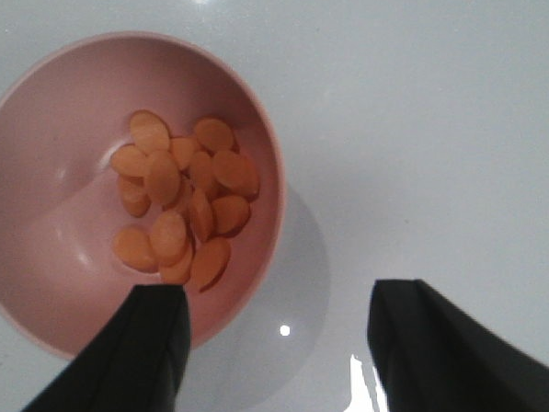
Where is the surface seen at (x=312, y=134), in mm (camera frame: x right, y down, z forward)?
(20, -39, 244)

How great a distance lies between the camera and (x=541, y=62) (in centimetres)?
23.9

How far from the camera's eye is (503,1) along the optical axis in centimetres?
24.3

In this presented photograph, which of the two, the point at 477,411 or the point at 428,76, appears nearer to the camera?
the point at 477,411

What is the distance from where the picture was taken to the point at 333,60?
247mm

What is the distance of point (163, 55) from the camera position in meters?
0.21

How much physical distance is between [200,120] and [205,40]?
1.97 inches

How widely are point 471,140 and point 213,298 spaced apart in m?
0.15

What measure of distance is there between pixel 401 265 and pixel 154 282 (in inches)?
5.02

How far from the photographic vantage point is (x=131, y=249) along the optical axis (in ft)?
0.76

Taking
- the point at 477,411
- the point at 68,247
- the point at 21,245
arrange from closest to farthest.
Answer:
the point at 477,411
the point at 21,245
the point at 68,247

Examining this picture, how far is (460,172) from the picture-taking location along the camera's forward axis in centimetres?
23.8

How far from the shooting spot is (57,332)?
19.4 cm

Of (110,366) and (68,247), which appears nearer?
(110,366)

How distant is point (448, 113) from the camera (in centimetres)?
24.0

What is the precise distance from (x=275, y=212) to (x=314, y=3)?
131mm

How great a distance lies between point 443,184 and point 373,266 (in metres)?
0.06

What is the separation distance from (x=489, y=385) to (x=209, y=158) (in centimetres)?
18.0

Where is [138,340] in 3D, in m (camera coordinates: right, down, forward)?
(-0.026, 0.026, 0.089)

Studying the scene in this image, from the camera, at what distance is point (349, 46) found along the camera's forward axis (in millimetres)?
247

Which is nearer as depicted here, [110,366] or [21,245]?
[110,366]

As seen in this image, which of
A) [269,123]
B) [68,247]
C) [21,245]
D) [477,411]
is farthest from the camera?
[68,247]

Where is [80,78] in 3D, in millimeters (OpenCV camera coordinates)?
(-92, -61, 214)
